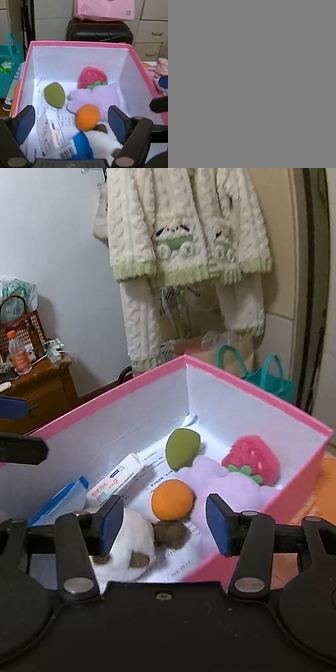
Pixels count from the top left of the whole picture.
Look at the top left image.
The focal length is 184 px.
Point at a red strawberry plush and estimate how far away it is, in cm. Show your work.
Location: (92, 75)
Edges: (78, 77), (107, 78)
Size in pixels = √((107 − 78)² + (78 − 77)²) = 29 px
Real size ≈ 6.2 cm
Depth = focal length × real size ÷ size in pixels = 184 × 6.2 ÷ 29 = 39.3 cm
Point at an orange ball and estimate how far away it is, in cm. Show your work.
Location: (88, 116)
Edges: (75, 117), (100, 117)
Size in pixels = 100 − 75 = 25 px
Real size ≈ 4.2 cm
Depth = focal length × real size ÷ size in pixels = 184 × 4.2 ÷ 25 = 30.9 cm
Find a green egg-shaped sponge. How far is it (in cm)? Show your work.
Location: (54, 95)
Edges: (50, 84), (60, 108)
Size in pixels = √((60 − 50)² + (108 − 84)²) = 26 px
Real size ≈ 5.2 cm
Depth = focal length × real size ÷ size in pixels = 184 × 5.2 ÷ 26 = 36.8 cm
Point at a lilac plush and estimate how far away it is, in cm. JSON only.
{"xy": [95, 96], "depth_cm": 34.4}
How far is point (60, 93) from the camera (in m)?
0.355
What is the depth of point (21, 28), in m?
1.321
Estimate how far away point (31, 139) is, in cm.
29.2
